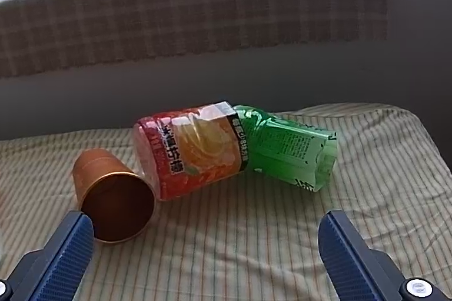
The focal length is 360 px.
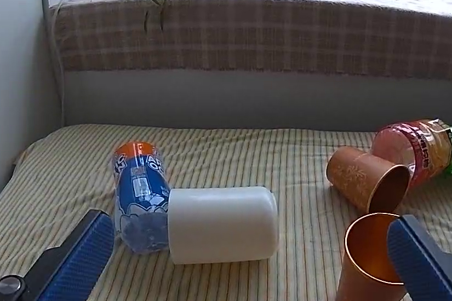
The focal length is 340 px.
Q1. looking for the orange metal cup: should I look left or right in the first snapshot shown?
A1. Left

